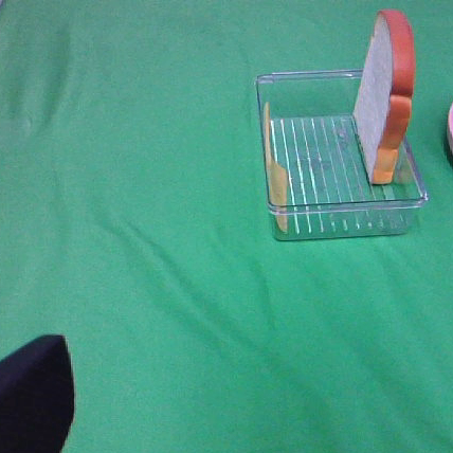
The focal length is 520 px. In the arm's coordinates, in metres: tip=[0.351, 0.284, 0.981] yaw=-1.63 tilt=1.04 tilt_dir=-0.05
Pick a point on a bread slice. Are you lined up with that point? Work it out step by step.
Bread slice: pixel (385, 87)
Where the gripper would land if it went straight down: below the image
Error right in the image ≈ 0.101 m
Error up in the image ≈ 0.322 m
Image right, in the arm's axes = (cos(yaw), sin(yaw)) = (cos(-1.63), sin(-1.63)) = (-0.059, -0.998)
Image up, in the arm's axes = (-sin(yaw), cos(yaw)) = (0.998, -0.059)
Move = error right × image right + error up × image up = 0.101 × (-0.059, -0.998) + 0.322 × (0.998, -0.059) = (0.315, -0.120) m
Target = tip + move = (0.351, 0.284) + (0.315, -0.120) = (0.666, 0.164) m
Distance to move = √(0.315² + (-0.120)²) = 0.337 m
Lined up (within 0.02 m)? 0.337 ≥ 0.02, so no
